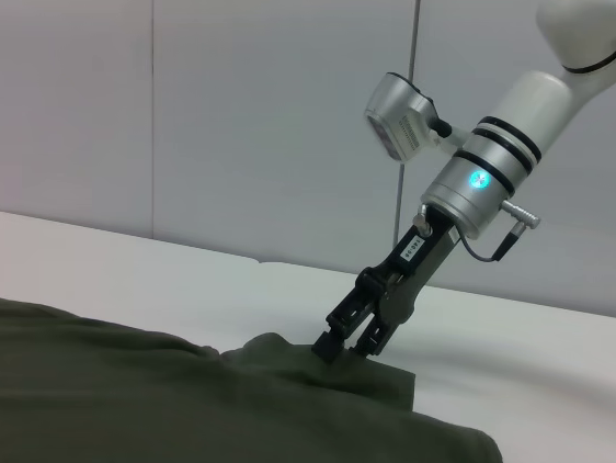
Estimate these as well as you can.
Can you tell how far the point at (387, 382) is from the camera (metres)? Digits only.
0.555
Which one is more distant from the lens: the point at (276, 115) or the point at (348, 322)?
point at (276, 115)
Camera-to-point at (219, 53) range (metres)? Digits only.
0.914
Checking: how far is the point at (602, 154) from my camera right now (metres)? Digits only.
0.773
